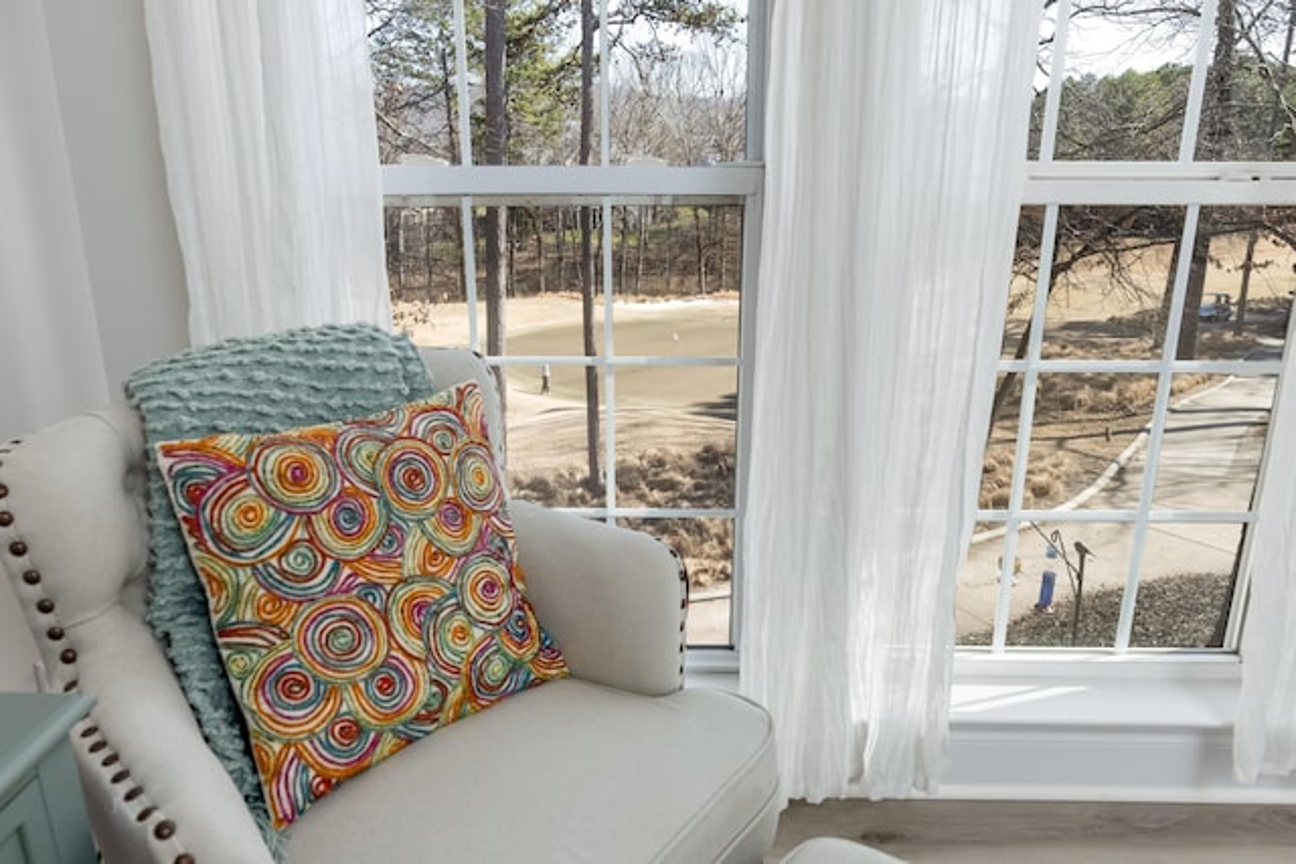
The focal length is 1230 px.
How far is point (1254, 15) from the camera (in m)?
1.997
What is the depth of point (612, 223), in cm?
214.1
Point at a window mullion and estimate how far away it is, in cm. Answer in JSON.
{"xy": [1023, 423], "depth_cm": 217.0}
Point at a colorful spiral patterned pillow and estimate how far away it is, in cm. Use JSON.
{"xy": [359, 583], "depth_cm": 158.2}
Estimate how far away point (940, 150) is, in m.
1.854
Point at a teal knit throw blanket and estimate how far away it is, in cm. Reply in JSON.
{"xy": [248, 405], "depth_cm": 164.7}
